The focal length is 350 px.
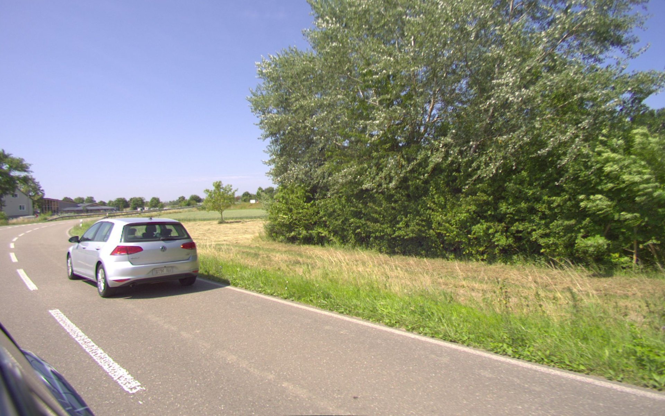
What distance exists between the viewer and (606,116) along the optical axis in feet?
33.4

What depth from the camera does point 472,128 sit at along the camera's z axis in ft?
46.3

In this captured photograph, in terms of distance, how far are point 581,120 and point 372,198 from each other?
8.22 m

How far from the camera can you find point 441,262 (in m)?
13.6

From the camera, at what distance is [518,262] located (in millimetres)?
12155

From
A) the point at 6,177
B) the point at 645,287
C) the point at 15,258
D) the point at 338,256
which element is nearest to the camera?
the point at 645,287

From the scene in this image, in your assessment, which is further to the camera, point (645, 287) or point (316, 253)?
point (316, 253)

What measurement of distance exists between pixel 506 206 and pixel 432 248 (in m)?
3.36

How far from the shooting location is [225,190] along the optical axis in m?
53.8

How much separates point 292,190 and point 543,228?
43.5 ft

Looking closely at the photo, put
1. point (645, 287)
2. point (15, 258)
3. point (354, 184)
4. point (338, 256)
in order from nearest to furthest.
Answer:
point (645, 287) < point (15, 258) < point (338, 256) < point (354, 184)

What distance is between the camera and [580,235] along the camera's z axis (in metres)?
10.7

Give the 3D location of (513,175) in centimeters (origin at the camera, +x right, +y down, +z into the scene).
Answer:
(668, -110, 1239)

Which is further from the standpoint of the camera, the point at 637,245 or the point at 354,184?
the point at 354,184

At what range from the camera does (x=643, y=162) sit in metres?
9.46

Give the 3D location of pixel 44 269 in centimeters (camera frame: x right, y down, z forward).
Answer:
(-787, 168, 963)

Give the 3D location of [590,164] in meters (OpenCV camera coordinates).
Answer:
(7.75, -1.20, 10.17)

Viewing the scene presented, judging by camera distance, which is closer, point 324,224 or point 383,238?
point 383,238

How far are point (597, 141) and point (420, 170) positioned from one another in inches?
249

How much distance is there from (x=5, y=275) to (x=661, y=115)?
1893 cm

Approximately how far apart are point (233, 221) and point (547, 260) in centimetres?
5399

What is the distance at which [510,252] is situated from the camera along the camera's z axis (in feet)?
46.1

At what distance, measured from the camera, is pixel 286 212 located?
20.6 meters
